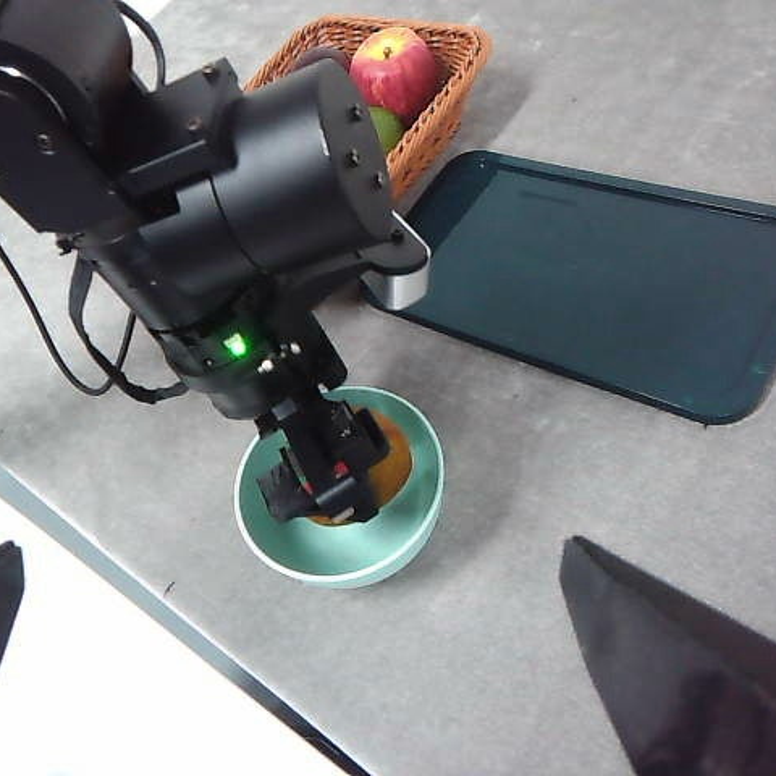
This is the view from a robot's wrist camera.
Check whether the mint-green ceramic bowl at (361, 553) sits less than 20 cm away from the jaw tips.
Answer: no
How much space is there between your fingertips and the small orange-brown fruit? Answer in cm.
Answer: Looks like 26.2 cm.
Left or right: which way must the jaws travel to line up with the dark green tray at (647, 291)?
Answer: I'd say right.
Estimate the distance between the camera and the dark green tray. Answer in cm.
Answer: About 46.2 cm from the camera.
